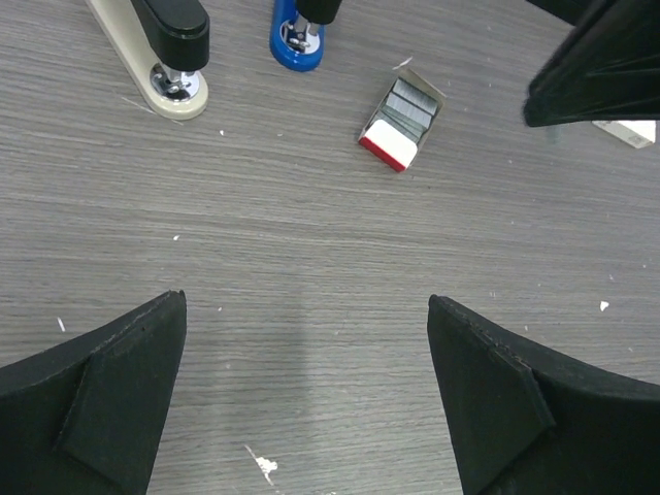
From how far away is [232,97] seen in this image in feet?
0.91

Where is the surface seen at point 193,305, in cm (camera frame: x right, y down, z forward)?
(-7.1, 3.0, 22.9)

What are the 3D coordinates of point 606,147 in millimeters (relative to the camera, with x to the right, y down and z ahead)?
(245, -88, 402)

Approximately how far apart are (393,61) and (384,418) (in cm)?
25.2

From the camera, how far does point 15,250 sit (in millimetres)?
206

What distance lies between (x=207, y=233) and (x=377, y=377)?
0.13 metres

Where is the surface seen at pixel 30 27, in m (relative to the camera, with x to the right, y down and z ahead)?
(-0.168, -0.123, 0.241)

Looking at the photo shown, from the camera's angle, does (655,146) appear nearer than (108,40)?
No

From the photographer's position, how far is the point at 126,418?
10.0 centimetres

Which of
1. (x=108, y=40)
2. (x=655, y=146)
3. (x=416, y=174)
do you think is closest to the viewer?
(x=108, y=40)

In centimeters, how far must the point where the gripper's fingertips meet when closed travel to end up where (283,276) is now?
10.5

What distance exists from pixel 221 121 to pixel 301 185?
62mm

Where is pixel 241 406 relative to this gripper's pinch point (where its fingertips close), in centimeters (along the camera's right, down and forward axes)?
(-3.7, 6.2, 7.4)

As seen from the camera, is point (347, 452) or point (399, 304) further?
point (399, 304)

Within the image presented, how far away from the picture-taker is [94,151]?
234mm

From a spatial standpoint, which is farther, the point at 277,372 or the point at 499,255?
the point at 499,255

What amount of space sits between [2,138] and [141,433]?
0.632 ft

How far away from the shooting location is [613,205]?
381mm

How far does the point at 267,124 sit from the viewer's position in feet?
0.92

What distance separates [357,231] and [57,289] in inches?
6.59

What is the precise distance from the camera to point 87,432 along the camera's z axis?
82 millimetres

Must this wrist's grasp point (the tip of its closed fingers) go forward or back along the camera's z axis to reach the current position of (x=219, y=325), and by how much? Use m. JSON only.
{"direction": "forward", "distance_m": 0.082}

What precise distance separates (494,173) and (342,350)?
0.606 ft

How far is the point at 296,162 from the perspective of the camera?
279 mm

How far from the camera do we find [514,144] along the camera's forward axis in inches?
14.12

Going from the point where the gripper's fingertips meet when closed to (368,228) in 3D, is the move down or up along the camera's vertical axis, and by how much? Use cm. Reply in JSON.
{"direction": "up", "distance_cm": 3.1}

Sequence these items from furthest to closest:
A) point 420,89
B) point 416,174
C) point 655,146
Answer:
1. point 655,146
2. point 420,89
3. point 416,174
